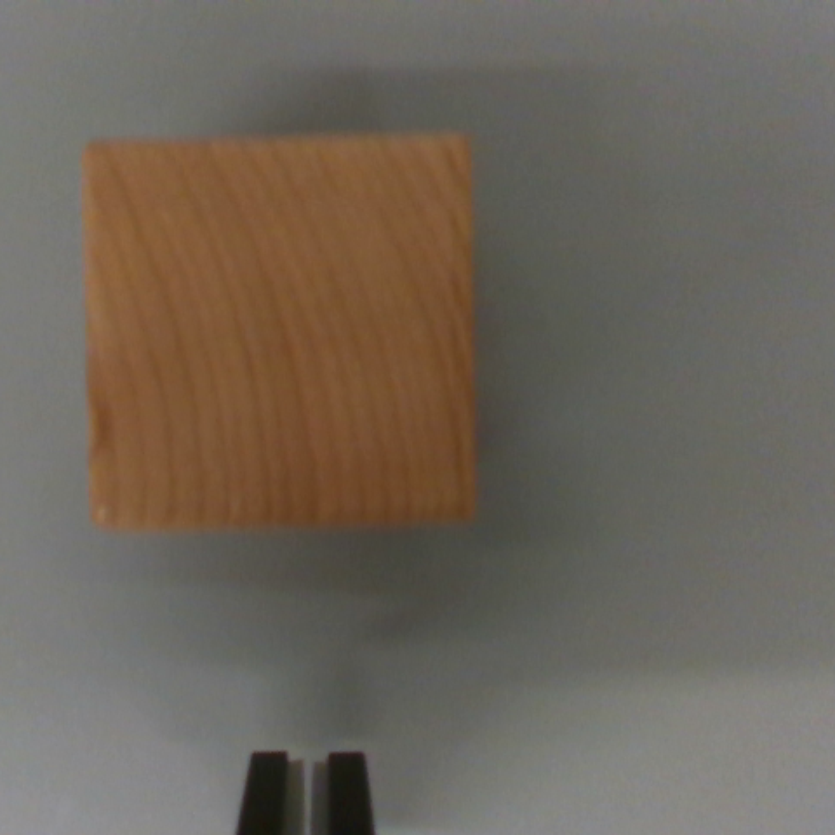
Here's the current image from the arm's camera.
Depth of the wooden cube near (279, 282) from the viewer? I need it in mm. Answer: ~118 millimeters
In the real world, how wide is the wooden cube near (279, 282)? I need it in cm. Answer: ~4.2 centimeters
